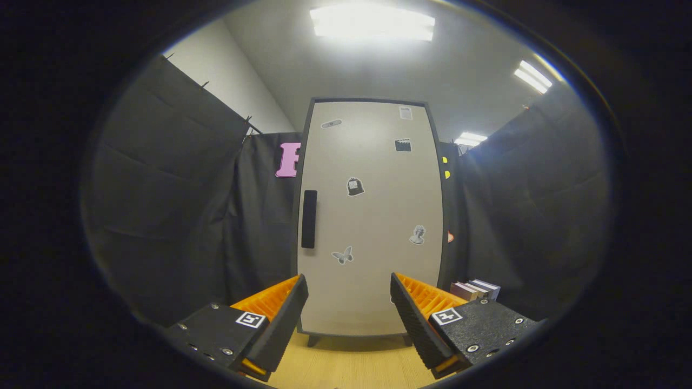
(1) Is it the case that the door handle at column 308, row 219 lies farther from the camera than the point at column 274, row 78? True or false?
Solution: False
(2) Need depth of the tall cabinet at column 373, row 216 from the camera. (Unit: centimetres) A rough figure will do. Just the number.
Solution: 39
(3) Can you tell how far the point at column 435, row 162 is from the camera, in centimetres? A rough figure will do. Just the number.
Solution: 41
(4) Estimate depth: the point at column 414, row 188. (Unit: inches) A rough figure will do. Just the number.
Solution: 16
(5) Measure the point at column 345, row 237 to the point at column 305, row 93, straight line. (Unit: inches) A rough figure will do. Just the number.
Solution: 91
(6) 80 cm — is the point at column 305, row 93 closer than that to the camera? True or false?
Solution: False
